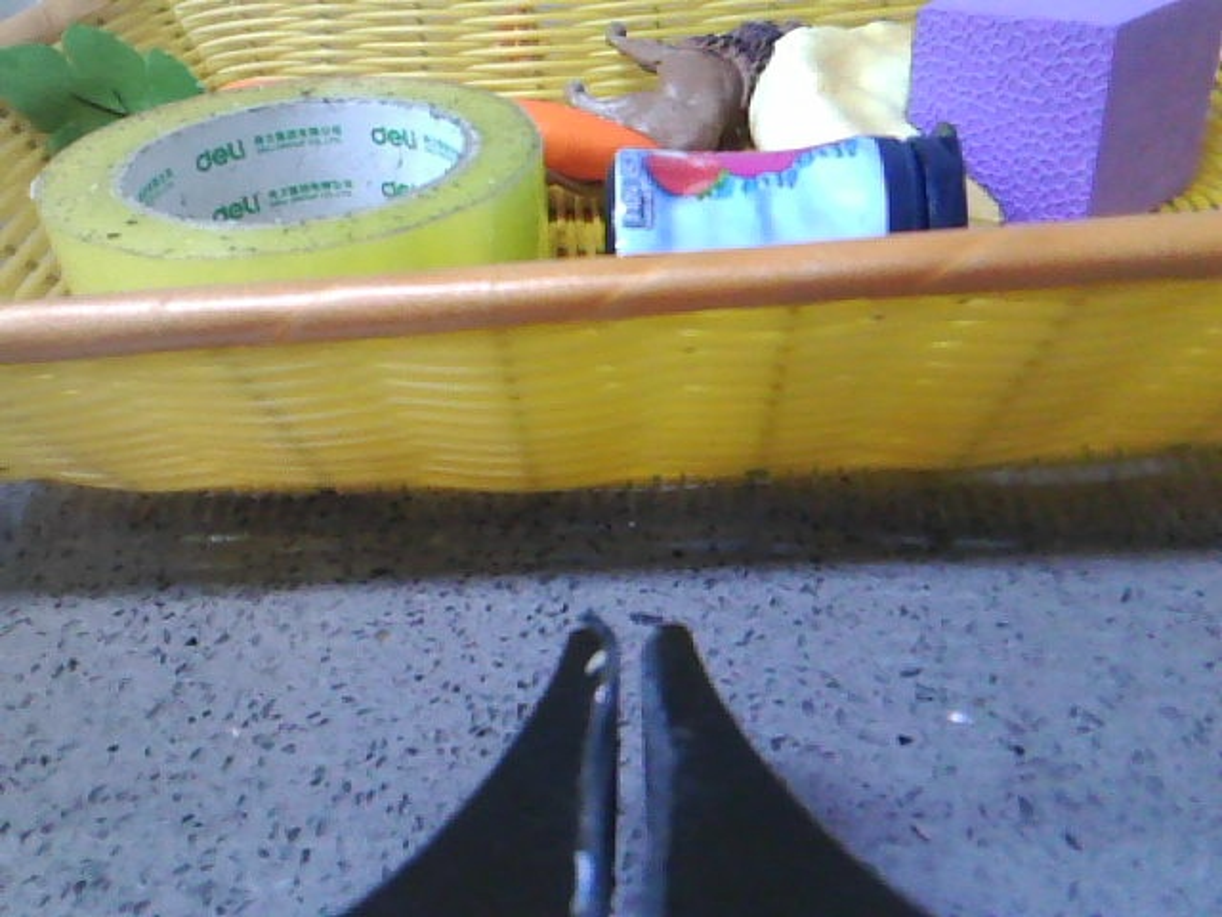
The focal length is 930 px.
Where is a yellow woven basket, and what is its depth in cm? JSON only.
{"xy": [974, 348], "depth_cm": 15.4}
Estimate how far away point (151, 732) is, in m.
0.16
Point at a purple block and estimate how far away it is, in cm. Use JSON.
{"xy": [1075, 100], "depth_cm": 24.6}
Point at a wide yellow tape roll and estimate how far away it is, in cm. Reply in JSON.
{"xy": [294, 180], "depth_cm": 26.0}
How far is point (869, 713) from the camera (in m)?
0.16
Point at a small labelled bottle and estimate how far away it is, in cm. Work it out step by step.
Position in the image: (860, 186)
Edges: (608, 204), (964, 178)
Apparent span = sqrt((964 - 608)**2 + (204 - 178)**2) = 357 px
Actual span ~ 8.2 cm
Depth = focal length * actual span / apparent span = 930 * 8.2 / 357 = 21.4 cm
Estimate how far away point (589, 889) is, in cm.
6.5
